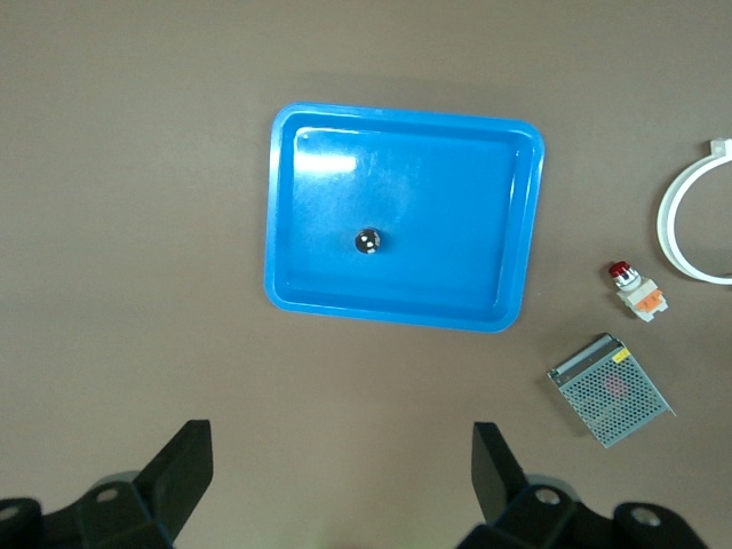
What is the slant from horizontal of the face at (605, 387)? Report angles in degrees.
1
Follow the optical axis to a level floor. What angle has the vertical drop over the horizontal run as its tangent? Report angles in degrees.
79
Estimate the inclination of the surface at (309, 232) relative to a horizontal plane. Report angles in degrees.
0
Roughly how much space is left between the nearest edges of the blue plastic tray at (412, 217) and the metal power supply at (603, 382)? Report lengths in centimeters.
9.3
